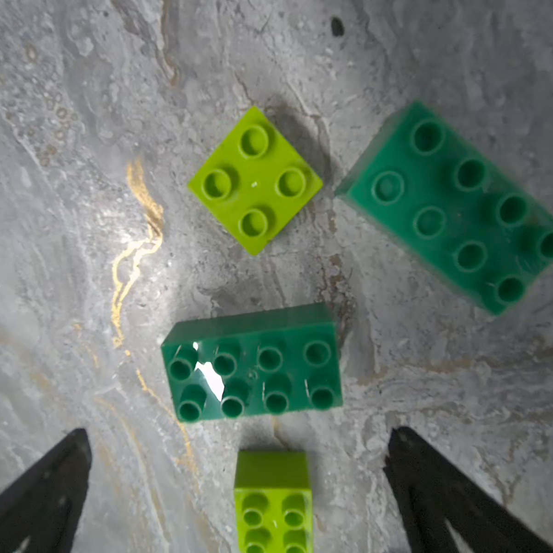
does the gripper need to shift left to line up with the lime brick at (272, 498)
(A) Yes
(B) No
(B)
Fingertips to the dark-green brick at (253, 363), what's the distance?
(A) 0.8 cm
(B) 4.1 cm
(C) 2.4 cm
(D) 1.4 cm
(C)
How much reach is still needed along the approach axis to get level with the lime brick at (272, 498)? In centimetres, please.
0.9 cm
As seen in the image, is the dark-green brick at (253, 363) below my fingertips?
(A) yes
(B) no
(B)
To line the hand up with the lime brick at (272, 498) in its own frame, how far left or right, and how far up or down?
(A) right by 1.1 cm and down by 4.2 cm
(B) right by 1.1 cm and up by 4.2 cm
(A)
